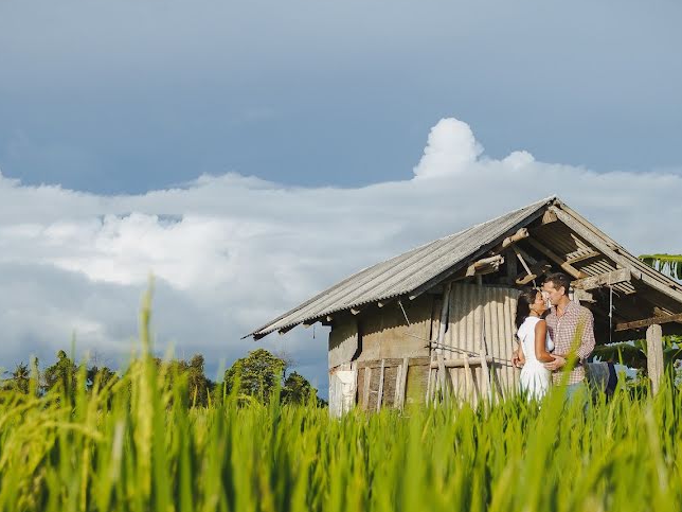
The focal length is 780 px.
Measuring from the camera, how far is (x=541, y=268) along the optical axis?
1437 cm

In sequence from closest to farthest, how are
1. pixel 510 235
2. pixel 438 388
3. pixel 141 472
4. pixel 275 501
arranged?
pixel 141 472 → pixel 275 501 → pixel 438 388 → pixel 510 235

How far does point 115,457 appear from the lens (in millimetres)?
1069

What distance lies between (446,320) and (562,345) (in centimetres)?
542

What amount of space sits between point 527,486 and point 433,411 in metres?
2.26

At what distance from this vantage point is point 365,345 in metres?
15.2

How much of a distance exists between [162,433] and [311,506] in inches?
23.4

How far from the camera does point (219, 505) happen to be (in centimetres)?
127

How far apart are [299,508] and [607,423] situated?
2.08m

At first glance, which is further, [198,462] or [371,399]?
[371,399]

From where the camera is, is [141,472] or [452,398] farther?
[452,398]

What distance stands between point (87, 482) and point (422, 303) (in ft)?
39.4

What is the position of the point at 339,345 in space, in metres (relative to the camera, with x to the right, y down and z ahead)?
(-0.03, 1.85, 16.30)

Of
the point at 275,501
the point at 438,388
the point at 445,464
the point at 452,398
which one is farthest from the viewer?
the point at 438,388

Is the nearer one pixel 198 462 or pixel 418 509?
pixel 418 509

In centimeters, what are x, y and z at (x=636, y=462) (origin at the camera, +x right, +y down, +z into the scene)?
(55, 38, 143)

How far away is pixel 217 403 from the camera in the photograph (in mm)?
1491

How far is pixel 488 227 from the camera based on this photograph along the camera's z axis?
48.3ft

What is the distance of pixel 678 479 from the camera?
1531mm

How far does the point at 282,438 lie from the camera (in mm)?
2103

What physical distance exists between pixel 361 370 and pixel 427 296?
2.58 m

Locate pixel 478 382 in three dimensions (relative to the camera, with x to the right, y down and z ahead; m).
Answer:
(2.32, 2.13, 13.12)

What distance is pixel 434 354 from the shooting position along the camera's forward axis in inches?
513
